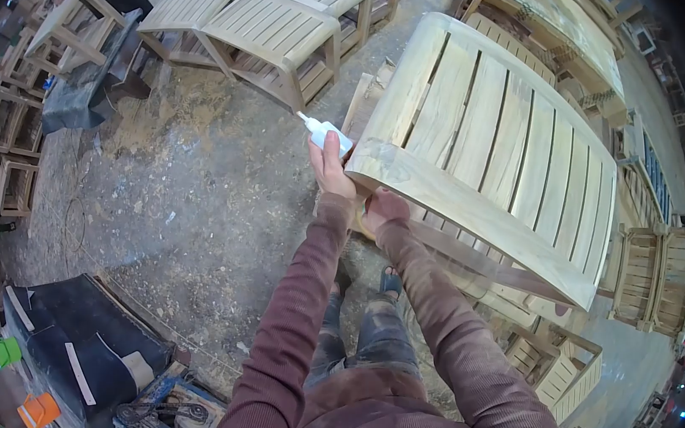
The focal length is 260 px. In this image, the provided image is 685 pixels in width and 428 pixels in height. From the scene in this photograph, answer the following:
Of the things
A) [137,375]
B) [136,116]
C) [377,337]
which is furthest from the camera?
[136,116]

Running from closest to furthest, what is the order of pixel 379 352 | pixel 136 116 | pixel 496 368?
pixel 496 368 → pixel 379 352 → pixel 136 116

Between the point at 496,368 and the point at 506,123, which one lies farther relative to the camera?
the point at 506,123

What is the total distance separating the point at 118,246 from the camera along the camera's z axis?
1.125 m

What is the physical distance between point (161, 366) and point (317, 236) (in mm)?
1311

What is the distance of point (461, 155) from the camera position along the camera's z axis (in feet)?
0.906

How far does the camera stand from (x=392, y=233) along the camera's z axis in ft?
1.396

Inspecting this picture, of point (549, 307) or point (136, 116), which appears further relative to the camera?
point (136, 116)

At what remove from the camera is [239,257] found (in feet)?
3.831

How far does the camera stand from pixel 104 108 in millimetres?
870

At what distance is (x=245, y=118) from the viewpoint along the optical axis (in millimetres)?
1197

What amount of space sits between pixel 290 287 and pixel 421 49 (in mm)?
346

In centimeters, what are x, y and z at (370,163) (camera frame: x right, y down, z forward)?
(3.0, -5.4, 27.3)

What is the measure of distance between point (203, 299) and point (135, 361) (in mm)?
502

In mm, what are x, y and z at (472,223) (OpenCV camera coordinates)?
(149, 8, 271)

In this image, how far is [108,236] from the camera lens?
113.0cm

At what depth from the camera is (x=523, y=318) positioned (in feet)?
2.488

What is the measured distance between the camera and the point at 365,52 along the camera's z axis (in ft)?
4.123

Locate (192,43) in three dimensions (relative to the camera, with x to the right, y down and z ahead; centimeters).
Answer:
(-81.2, -98.3, 104.8)

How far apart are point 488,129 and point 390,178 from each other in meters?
0.152

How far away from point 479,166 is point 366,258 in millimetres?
923

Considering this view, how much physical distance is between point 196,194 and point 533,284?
1.366 metres
